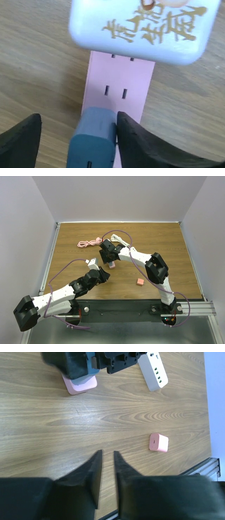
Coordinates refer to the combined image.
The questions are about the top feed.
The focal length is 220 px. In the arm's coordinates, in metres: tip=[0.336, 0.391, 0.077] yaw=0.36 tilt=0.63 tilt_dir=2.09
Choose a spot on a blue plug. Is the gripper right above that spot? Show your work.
Blue plug: pixel (90, 157)
Where the gripper would land: (78, 117)
Offset right in the picture ~ 0.011 m
Offset up in the picture ~ -0.013 m
Picture right, in the arm's axes = (cos(yaw), sin(yaw)) = (cos(0.36), sin(0.36)) = (0.936, 0.352)
Picture up, in the arm's axes = (-sin(yaw), cos(yaw)) = (-0.352, 0.936)
Move = offset right * picture right + offset up * picture up = 0.011 * (0.936, 0.352) + (-0.013) * (-0.352, 0.936) = (0.015, -0.008) m
Goal = tip + move = (0.336, 0.391) + (0.015, -0.008) = (0.351, 0.383) m
Length of the move = sqrt(0.015**2 + (-0.008)**2) = 0.017 m
Lined up (within 0.02 m)? 0.017 < 0.02, so yes
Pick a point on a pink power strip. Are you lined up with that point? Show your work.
Pink power strip: pixel (121, 85)
Where the gripper would land: (78, 117)
Offset right in the picture ~ 0.029 m
Offset up in the picture ~ 0.020 m
Picture right, in the arm's axes = (cos(yaw), sin(yaw)) = (cos(0.36), sin(0.36)) = (0.936, 0.352)
Picture up, in the arm's axes = (-sin(yaw), cos(yaw)) = (-0.352, 0.936)
Move = offset right * picture right + offset up * picture up = 0.029 * (0.936, 0.352) + 0.020 * (-0.352, 0.936) = (0.020, 0.029) m
Goal = tip + move = (0.336, 0.391) + (0.020, 0.029) = (0.356, 0.420) m
Length of the move = sqrt(0.020**2 + 0.029**2) = 0.035 m
Lined up (within 0.02 m)? 0.035 >= 0.02, so no
